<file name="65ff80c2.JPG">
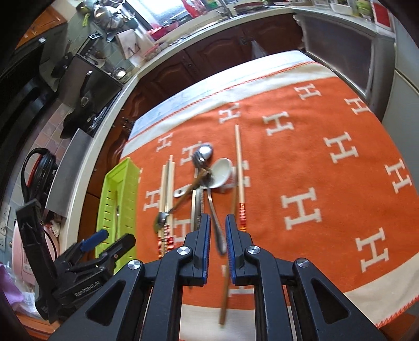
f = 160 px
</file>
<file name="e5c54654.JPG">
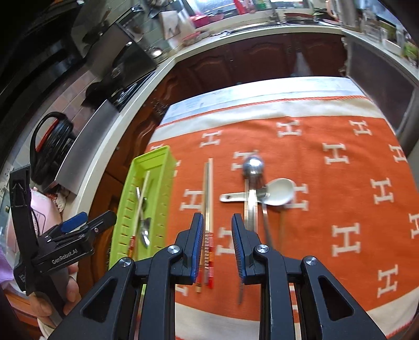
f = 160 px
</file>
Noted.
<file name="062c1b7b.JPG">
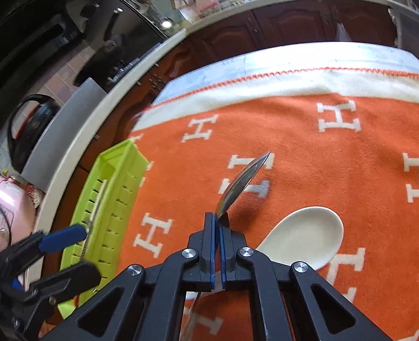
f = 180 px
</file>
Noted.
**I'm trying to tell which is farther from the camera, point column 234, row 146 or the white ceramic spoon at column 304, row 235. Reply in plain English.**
That would be point column 234, row 146.

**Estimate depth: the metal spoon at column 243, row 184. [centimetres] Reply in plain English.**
Estimated at 10.9 cm.

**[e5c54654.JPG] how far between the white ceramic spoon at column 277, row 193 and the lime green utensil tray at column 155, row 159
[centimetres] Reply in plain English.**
Close to 28.9 cm.

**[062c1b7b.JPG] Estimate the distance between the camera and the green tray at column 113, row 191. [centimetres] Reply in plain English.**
It's about 19.1 cm away.

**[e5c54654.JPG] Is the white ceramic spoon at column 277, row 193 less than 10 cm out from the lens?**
No

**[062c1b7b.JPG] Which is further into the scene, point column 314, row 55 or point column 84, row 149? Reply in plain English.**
Point column 84, row 149 is further away.

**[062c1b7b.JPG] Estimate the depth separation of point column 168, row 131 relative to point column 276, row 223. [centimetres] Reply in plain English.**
Approximately 15.4 cm.

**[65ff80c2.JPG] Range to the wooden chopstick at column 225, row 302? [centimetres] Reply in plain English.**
That's 16.5 cm.

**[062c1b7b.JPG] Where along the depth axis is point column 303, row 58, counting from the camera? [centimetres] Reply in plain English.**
21.8 cm or so.

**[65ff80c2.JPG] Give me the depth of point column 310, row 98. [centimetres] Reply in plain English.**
Around 23.9 cm.

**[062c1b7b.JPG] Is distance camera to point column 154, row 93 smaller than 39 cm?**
No

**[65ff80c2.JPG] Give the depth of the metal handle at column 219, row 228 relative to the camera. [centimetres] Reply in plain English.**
21.7 cm, roughly.

